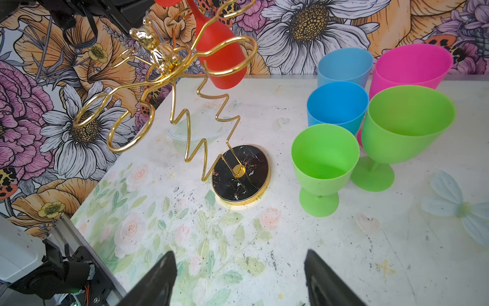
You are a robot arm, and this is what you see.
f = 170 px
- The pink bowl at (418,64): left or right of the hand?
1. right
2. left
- 1
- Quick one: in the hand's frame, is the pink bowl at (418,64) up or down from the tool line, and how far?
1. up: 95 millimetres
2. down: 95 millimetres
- 1
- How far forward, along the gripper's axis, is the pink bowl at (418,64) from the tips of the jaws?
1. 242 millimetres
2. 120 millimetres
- 1
